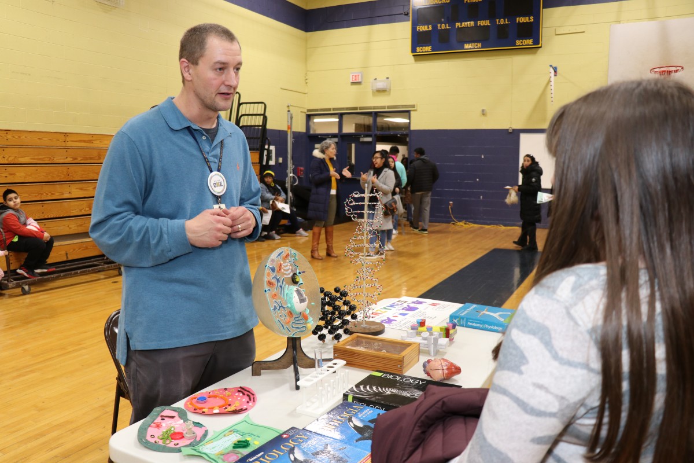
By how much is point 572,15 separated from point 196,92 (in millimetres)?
10831

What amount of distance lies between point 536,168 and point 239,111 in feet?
19.7

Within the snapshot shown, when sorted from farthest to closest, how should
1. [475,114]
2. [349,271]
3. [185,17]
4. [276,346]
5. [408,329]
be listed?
[475,114] > [185,17] > [349,271] > [276,346] > [408,329]

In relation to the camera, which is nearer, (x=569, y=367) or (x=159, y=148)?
(x=569, y=367)

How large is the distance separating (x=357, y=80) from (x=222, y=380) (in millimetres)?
11473

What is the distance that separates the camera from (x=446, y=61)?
11.6 meters

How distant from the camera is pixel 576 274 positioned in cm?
66

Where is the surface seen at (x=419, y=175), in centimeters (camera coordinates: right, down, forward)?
(143, -112, 1059)

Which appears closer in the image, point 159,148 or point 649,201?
point 649,201

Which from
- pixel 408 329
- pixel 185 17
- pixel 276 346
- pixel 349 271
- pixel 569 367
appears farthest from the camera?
pixel 185 17

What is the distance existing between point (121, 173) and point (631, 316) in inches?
55.3

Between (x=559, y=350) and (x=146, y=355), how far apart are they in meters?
1.36

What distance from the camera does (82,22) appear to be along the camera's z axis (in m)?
7.52

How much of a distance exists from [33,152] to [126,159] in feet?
19.8

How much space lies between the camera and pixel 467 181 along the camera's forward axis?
1176 centimetres

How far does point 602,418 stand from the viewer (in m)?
0.65

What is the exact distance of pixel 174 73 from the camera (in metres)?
9.16

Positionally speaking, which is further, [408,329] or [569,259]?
[408,329]

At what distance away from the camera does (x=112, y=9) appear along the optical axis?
7980 millimetres

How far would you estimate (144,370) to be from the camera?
65.0 inches

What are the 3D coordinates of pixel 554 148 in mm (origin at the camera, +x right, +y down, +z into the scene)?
(283, -113, 728)

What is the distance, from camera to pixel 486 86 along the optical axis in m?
11.3

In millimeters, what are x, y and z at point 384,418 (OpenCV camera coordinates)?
(74, 371, 1060)
